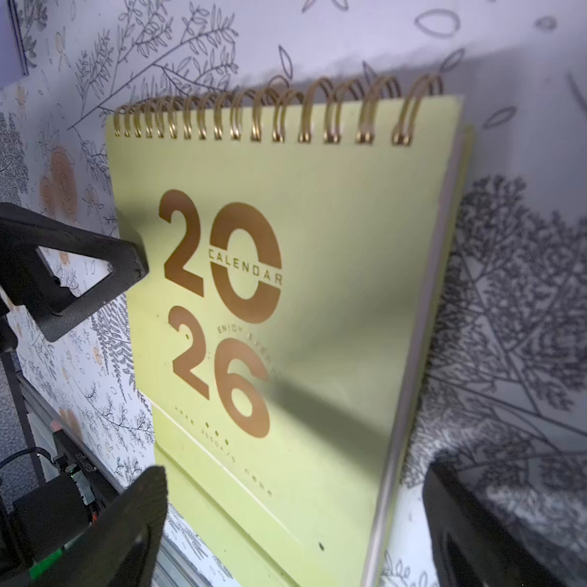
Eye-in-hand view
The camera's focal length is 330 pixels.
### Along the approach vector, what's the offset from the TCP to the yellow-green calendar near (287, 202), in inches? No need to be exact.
~1 inch.

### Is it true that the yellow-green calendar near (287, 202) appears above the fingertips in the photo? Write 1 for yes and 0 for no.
1.

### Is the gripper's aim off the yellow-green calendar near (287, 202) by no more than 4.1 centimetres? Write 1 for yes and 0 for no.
0

